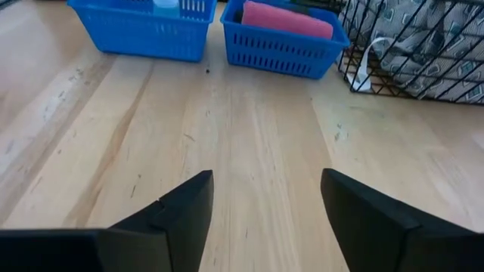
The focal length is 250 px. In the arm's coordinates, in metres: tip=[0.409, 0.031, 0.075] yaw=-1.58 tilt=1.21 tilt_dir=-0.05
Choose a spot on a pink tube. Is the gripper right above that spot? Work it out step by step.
Pink tube: at (287, 17)
Going straight down, the gripper lands at: (247, 251)
Gap right in the image ~ 0.038 m
Gap up in the image ~ 0.228 m
Image right, in the arm's axes = (cos(yaw), sin(yaw)) = (cos(-1.58), sin(-1.58)) = (-0.009, -1.000)
Image up, in the arm's axes = (-sin(yaw), cos(yaw)) = (1.000, -0.009)
Move = gap right * image right + gap up * image up = 0.038 * (-0.009, -1.000) + 0.228 * (1.000, -0.009) = (0.228, -0.040) m
Goal = tip + move = (0.409, 0.031) + (0.228, -0.040) = (0.637, -0.009) m
Distance to move = sqrt(0.228**2 + (-0.040)**2) = 0.231 m
Lined up (within 0.02 m)? 0.231 >= 0.02, so no
